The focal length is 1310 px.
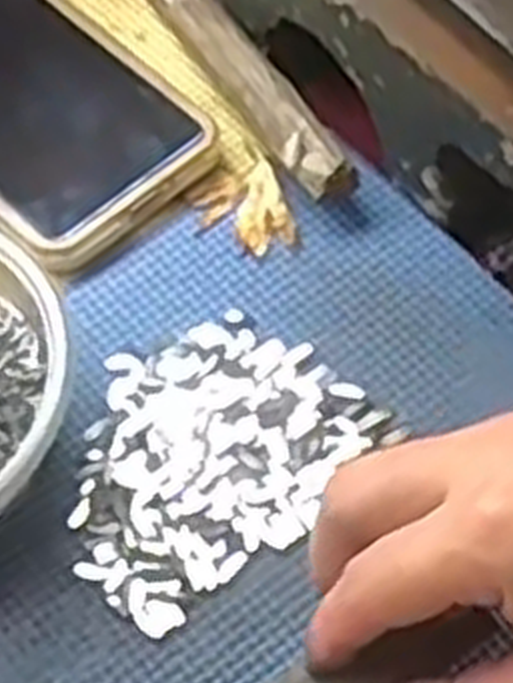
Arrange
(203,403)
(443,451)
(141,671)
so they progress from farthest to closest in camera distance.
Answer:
(203,403)
(141,671)
(443,451)

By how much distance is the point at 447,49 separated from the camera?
39.3 cm

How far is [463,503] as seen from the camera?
0.945 ft

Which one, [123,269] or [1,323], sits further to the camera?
[123,269]

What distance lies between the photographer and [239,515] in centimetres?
38.0

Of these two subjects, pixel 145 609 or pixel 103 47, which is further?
pixel 103 47

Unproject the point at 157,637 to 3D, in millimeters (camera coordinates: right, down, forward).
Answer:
(-28, 83, 361)

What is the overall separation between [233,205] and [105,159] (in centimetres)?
4.5

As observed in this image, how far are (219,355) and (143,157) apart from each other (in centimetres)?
8.1

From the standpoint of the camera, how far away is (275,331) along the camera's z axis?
0.417m

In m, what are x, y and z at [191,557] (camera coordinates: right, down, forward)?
(-0.019, 0.062, 0.372)

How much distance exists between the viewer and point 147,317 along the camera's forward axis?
16.73 inches

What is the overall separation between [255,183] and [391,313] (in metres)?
0.065

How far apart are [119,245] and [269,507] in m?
0.113

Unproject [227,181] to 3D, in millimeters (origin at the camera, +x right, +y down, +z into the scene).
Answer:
(-10, -54, 456)

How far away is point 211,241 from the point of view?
0.442 m

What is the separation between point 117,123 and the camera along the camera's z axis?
45.9 centimetres

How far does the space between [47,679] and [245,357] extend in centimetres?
11.6

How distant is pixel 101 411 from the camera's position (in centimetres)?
40.4

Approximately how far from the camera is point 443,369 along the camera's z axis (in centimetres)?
40.7

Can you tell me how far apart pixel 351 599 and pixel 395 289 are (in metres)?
0.144

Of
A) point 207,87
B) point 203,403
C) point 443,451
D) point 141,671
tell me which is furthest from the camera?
point 207,87

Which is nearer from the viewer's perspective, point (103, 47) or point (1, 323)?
point (1, 323)
